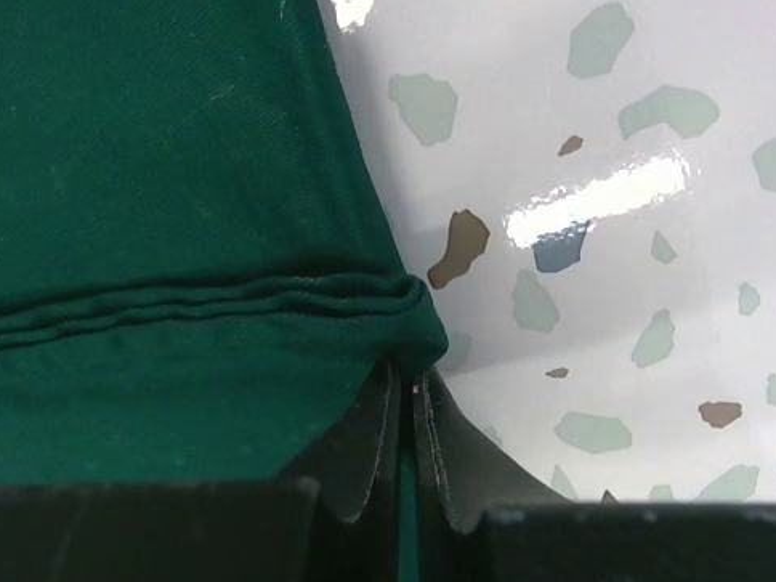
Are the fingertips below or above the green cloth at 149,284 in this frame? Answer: In the frame, the fingertips are below the green cloth at 149,284.
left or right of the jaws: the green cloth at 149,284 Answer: It's left for the green cloth at 149,284.
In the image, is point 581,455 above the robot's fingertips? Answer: No.
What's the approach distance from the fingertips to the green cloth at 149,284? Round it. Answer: Approximately 0.01 meters.
